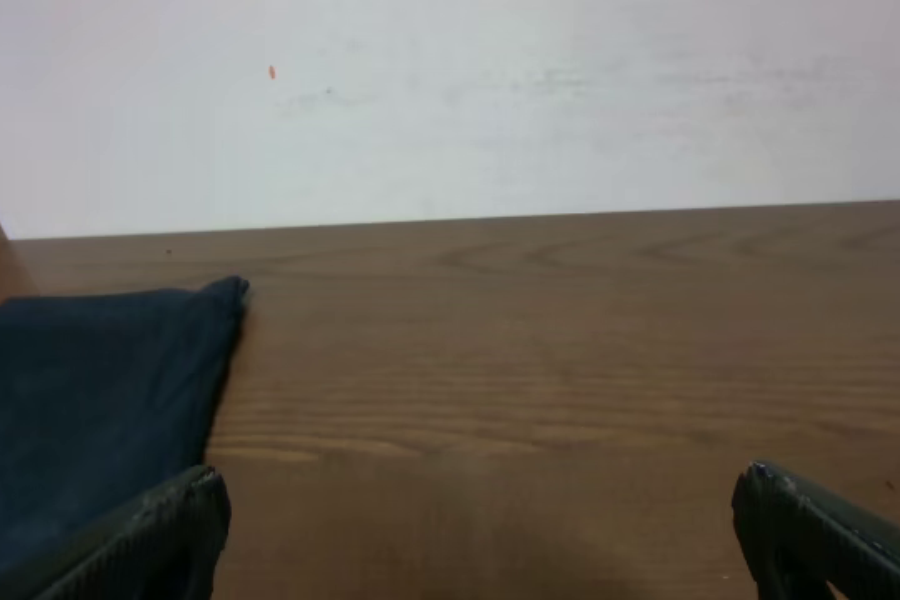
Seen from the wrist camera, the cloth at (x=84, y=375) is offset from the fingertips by 0.277 m to the left.
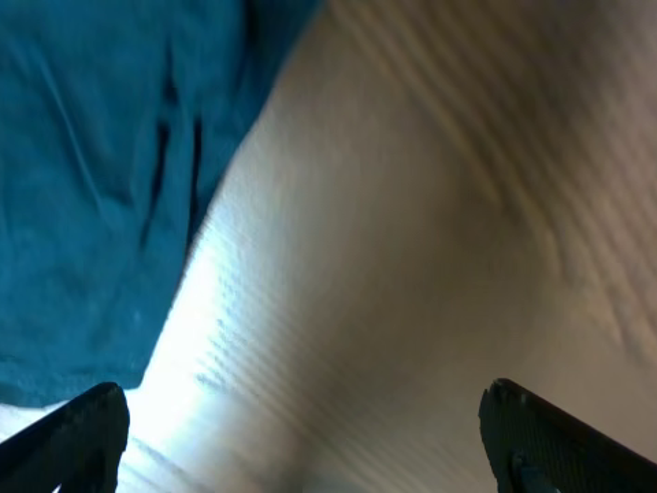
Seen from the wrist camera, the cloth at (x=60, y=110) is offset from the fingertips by 0.106 m to the left.
